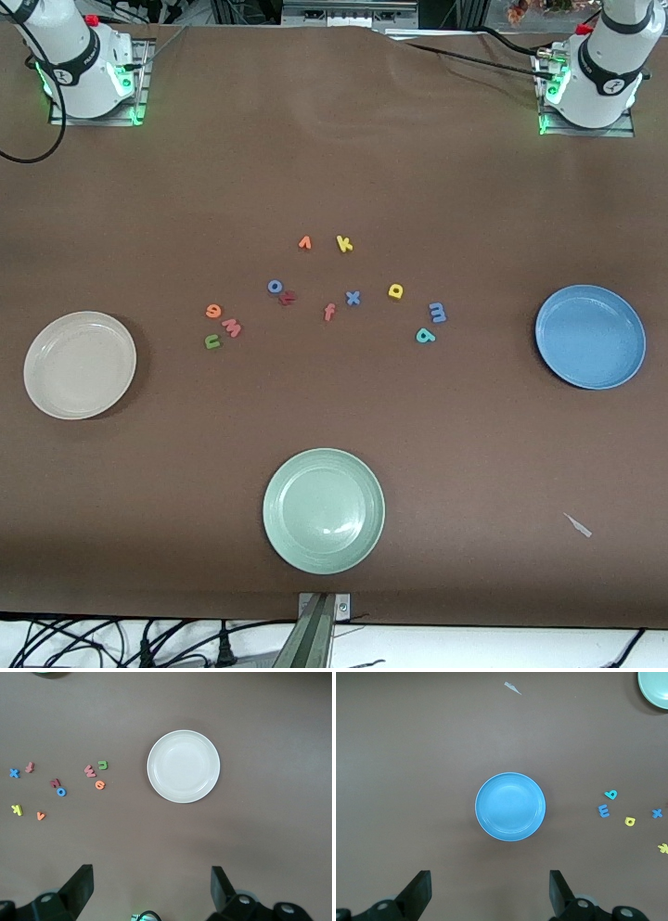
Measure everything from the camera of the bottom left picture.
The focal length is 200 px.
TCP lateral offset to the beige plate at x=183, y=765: Right by 0.06 m.
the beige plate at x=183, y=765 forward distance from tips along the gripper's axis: 0.42 m.
